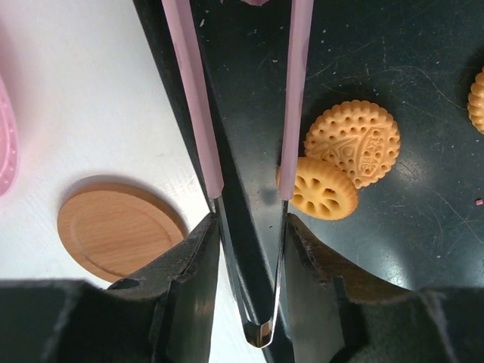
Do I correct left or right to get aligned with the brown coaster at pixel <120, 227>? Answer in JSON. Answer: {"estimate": "left"}
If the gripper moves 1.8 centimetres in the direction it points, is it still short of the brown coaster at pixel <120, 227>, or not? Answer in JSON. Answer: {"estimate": true}
